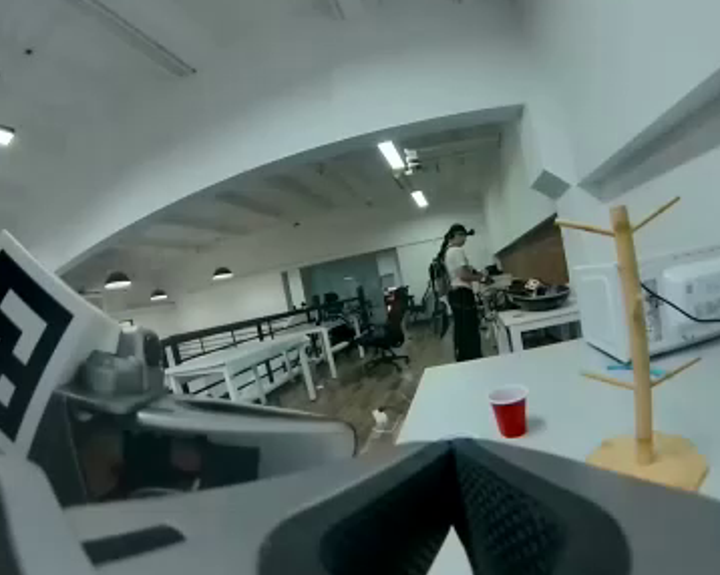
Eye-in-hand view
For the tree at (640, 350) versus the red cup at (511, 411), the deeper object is the red cup.
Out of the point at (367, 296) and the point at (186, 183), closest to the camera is the point at (186, 183).
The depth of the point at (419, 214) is 515 centimetres.
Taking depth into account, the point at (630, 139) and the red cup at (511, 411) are 126 centimetres apart.
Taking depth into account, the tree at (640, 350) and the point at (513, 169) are 374 centimetres apart.
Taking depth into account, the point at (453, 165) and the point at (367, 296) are 273 centimetres apart.
